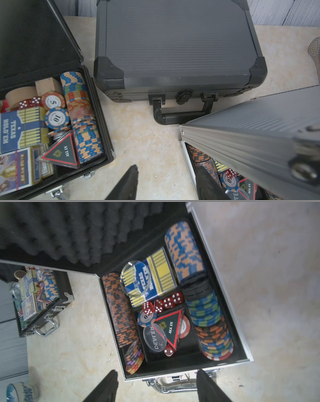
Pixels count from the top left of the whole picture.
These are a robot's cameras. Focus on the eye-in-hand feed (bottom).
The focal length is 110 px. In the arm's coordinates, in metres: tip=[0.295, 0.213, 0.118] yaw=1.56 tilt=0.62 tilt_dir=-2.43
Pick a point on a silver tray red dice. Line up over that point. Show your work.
Silver tray red dice: at (158, 306)
Going straight down, the gripper lands at: (185, 337)
Gap right in the picture ≈ -0.042 m
Gap up in the picture ≈ 0.048 m
Picture right, in the arm's axes = (cos(yaw), sin(yaw)) = (cos(1.56), sin(1.56)) = (0.011, 1.000)
Picture up, in the arm's axes = (-sin(yaw), cos(yaw)) = (-1.000, 0.011)
Move = gap right × picture right + gap up × picture up = -0.042 × (0.011, 1.000) + 0.048 × (-1.000, 0.011) = (-0.048, -0.041) m
Goal = tip + move = (0.295, 0.213) + (-0.048, -0.041) = (0.247, 0.172) m
Distance to move = √((-0.048)² + (-0.041)²) = 0.063 m
Lined up to begin with (within 0.02 m)? 0.063 ≥ 0.02, so no
